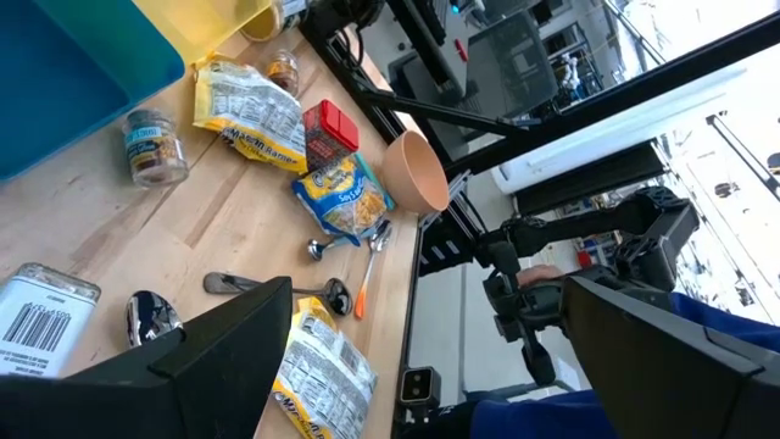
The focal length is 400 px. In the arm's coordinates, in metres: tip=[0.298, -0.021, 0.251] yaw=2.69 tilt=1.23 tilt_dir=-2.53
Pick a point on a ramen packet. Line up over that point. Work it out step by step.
Ramen packet: at (248, 110)
Spot straight below the gripper: (53, 406)
Error right in the image ≈ 0.035 m
Error up in the image ≈ 0.280 m
Image right, in the arm's axes = (cos(yaw), sin(yaw)) = (cos(2.69), sin(2.69)) = (-0.900, 0.436)
Image up, in the arm's axes = (-sin(yaw), cos(yaw)) = (-0.436, -0.900)
Move = error right × image right + error up × image up = 0.035 × (-0.900, 0.436) + 0.280 × (-0.436, -0.900) = (-0.154, -0.237) m
New position = tip + move = (0.298, -0.021) + (-0.154, -0.237) = (0.144, -0.258) m
Distance to move = √((-0.154)² + (-0.237)²) = 0.283 m
Lined up before moving (within 0.02 m)? 0.283 ≥ 0.02, so no
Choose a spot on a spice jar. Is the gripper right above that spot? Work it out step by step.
Spice jar: at (152, 145)
Spot straight below the gripper: (53, 406)
Error right in the image ≈ -0.024 m (measured in the arm's xy plane; from this camera angle, the point appears right of the landing spot)
Error up in the image ≈ 0.183 m
Image right, in the arm's axes = (cos(yaw), sin(yaw)) = (cos(2.69), sin(2.69)) = (-0.900, 0.436)
Image up, in the arm's axes = (-sin(yaw), cos(yaw)) = (-0.436, -0.900)
Move = error right × image right + error up × image up = -0.024 × (-0.900, 0.436) + 0.183 × (-0.436, -0.900) = (-0.058, -0.175) m
New position = tip + move = (0.298, -0.021) + (-0.058, -0.175) = (0.240, -0.196) m
Distance to move = √((-0.058)² + (-0.175)²) = 0.184 m
Lined up (within 0.02 m)? 0.184 ≥ 0.02, so no
